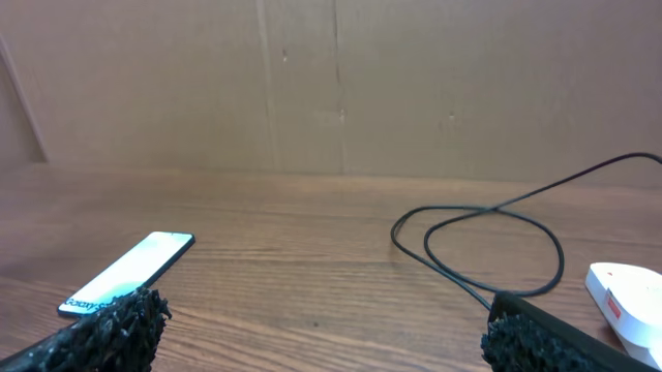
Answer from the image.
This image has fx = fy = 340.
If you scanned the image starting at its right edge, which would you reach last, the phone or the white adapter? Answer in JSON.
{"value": "the phone"}
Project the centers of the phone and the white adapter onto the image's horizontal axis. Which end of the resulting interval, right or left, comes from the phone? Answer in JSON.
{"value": "left"}
